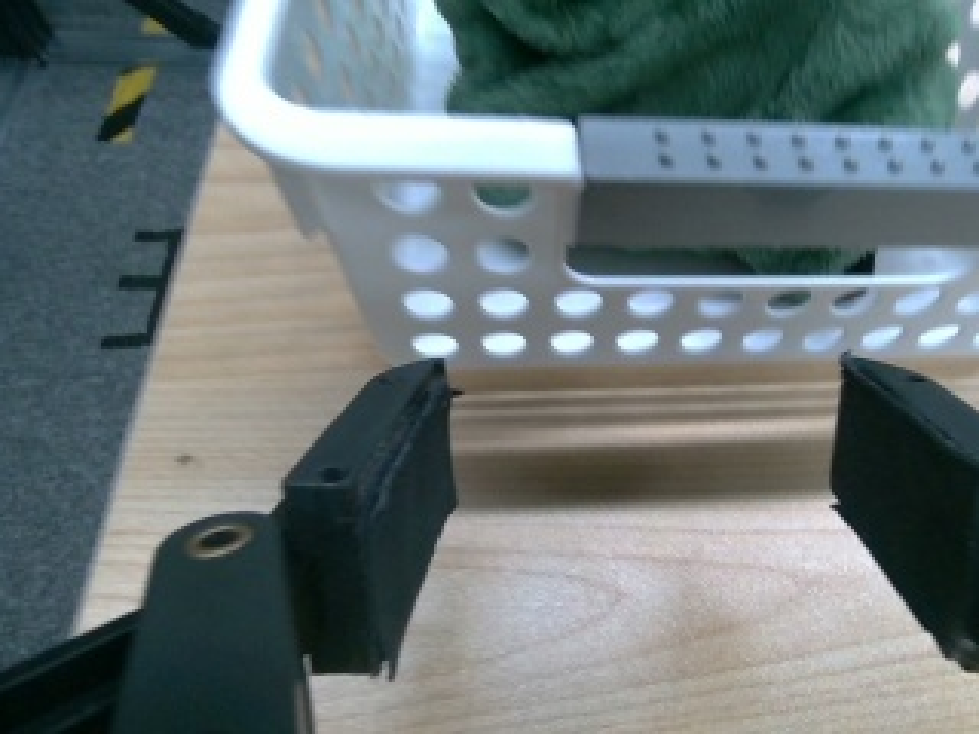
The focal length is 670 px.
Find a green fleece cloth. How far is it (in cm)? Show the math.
Pixel: (735, 59)
Endpoints: (460, 64), (946, 64)
Span in pixels = 946 − 460 = 486 px
Physical span ≈ 10.6 cm
Distance from the camera = focal length × physical span ÷ span in pixels = 670 × 10.6 ÷ 486 = 14.6 cm
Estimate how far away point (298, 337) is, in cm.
15.8
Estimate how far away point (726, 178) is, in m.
0.086
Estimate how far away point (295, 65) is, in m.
0.102
